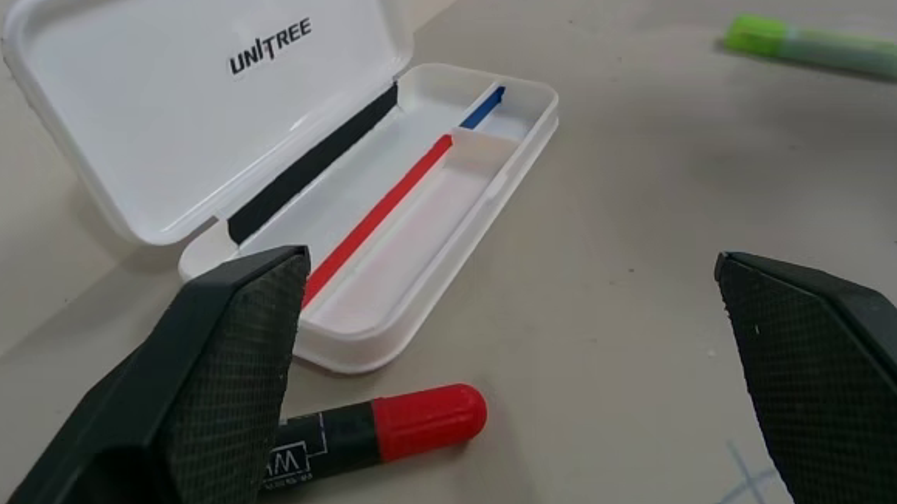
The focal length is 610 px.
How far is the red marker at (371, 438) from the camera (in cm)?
16.7
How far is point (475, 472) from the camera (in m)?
0.174
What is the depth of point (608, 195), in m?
0.279
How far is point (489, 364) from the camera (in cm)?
20.5
